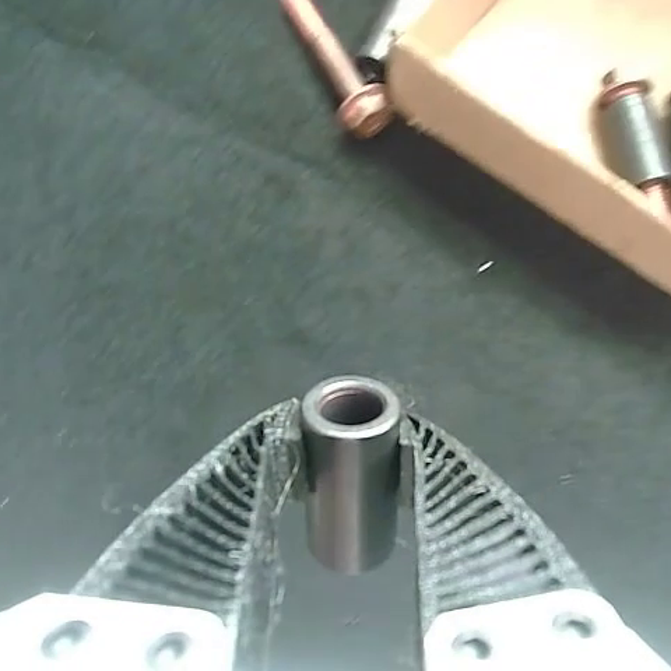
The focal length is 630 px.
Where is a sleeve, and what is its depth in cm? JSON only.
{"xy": [351, 489], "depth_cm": 12.1}
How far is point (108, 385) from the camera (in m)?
0.245
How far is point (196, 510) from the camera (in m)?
0.097
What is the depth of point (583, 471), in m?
0.224
